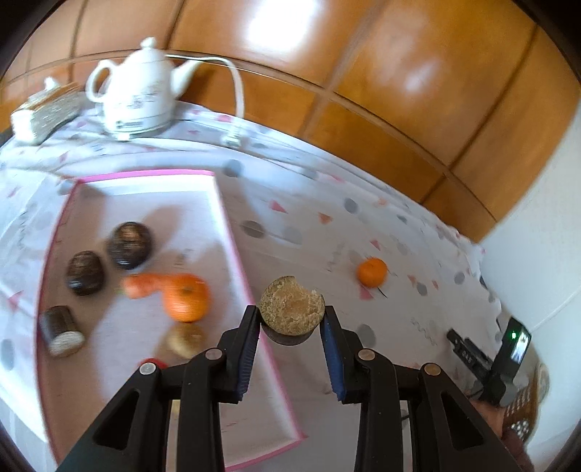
The straight-line distance between the tray @ (187, 233) and the surface at (390, 162) is 478 millimeters.
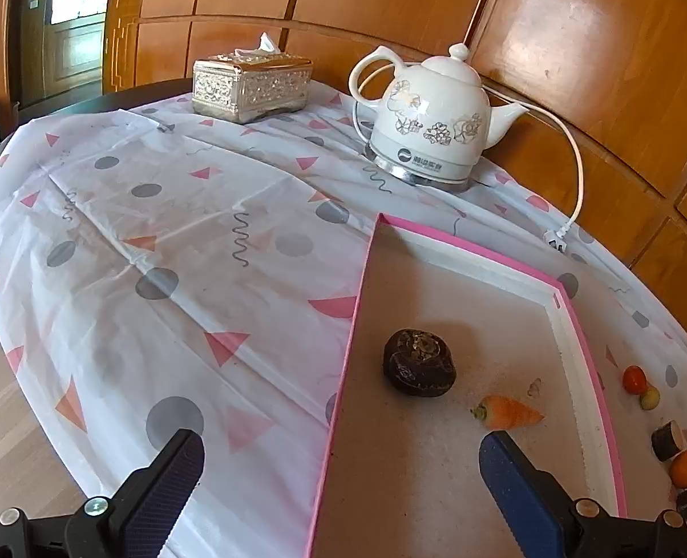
The straight-line distance between the glossy ceramic kettle @ (429, 116) and the embossed metallic tissue box @ (253, 85) is 254 millimeters.
